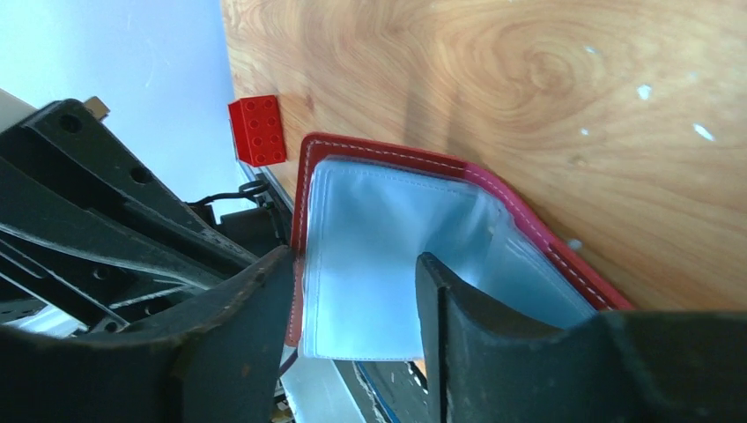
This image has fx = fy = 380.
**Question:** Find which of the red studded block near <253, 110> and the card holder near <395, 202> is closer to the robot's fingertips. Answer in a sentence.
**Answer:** Considering the red studded block near <253, 110> and the card holder near <395, 202>, the one nearest the gripper tips turns out to be the card holder.

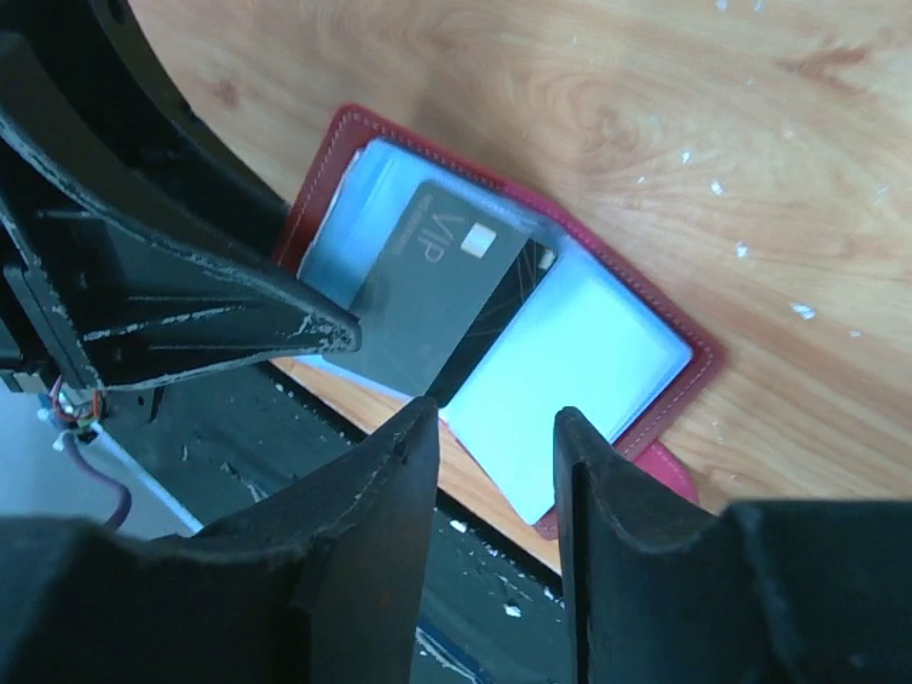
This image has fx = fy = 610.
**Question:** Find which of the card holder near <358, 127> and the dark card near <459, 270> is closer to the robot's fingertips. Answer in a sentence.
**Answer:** Considering the card holder near <358, 127> and the dark card near <459, 270>, the one nearest the gripper tips turns out to be the dark card.

